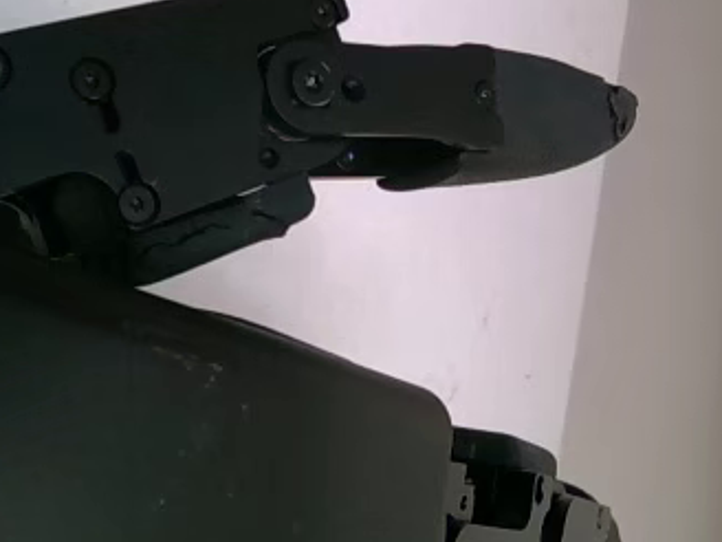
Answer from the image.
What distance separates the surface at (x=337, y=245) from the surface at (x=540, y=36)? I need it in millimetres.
About 222 mm

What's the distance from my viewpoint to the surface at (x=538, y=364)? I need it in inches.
About 20.6 in

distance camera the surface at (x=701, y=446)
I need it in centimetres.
About 59.3 cm

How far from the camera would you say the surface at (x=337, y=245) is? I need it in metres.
About 0.327 m

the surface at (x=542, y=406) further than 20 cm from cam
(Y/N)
Y

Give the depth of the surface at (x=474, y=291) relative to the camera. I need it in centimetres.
About 42.9 cm

